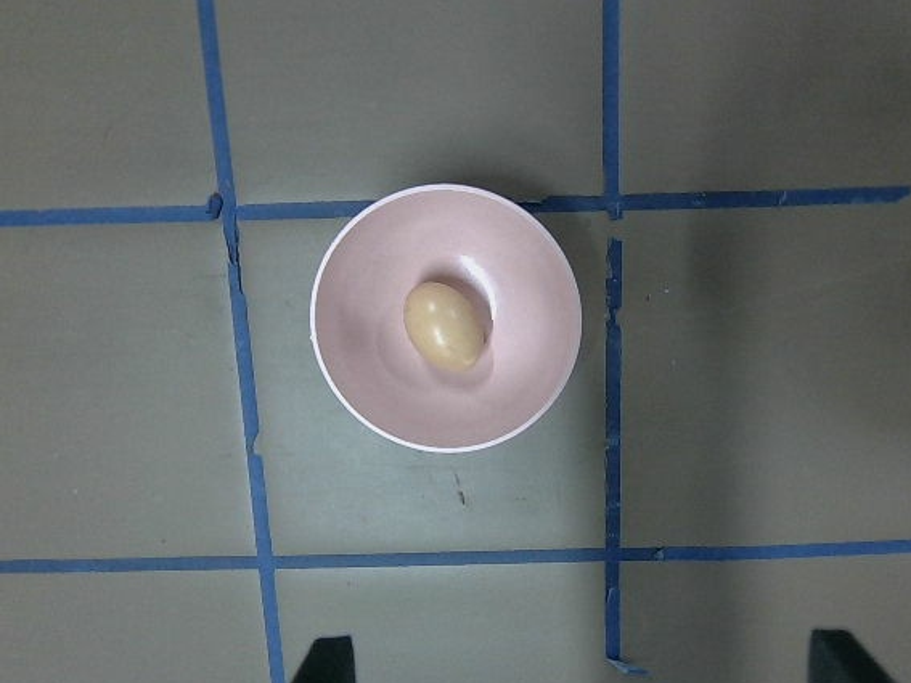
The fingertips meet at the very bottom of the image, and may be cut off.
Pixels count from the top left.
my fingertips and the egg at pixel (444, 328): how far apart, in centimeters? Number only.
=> 30.0
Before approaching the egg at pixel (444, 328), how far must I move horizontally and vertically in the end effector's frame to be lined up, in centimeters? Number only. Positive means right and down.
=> -5.9, -6.0
